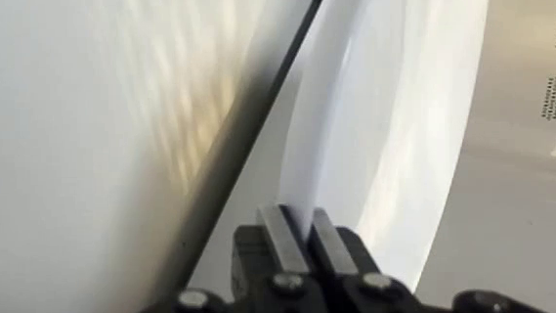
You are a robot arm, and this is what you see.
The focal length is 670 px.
camera to point <154, 294> distance pls 35.1 cm.
If I'm looking through this camera, how far away is point <118, 291>? 31.6 cm.
What distance is point <249, 164> from the camera at? 38.0 cm.
Given point <495, 12> and point <106, 3>, return the one closer to the camera. Point <106, 3>.
